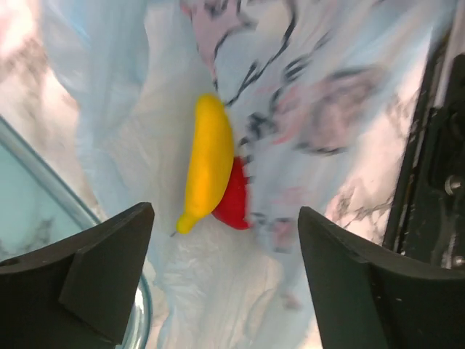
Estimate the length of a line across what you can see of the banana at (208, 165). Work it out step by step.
Actual size ≈ 3.8 cm
Edge pixels: (189, 163), (231, 169)
Size in pixels = sqrt((231 - 189)^2 + (169 - 163)^2) = 42 px
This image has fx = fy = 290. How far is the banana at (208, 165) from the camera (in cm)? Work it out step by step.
Depth = focal length * actual size / size in pixels = 290 * 3.8 / 42 = 26.2 cm
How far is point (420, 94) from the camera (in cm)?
38.6
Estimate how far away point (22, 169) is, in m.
0.309
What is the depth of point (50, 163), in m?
0.313
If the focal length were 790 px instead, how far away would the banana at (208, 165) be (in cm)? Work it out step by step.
Depth = focal length * actual size / size in pixels = 790 * 3.8 / 42 = 71.5 cm
